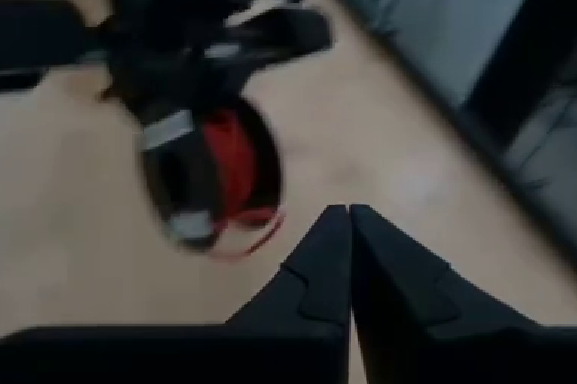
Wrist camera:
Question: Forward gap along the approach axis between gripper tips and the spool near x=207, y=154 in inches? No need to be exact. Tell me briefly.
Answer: Something like 4 inches.

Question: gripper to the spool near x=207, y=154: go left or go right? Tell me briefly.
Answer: Left, as far as I can tell.

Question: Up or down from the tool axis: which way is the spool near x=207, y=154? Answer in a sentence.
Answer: Go down.

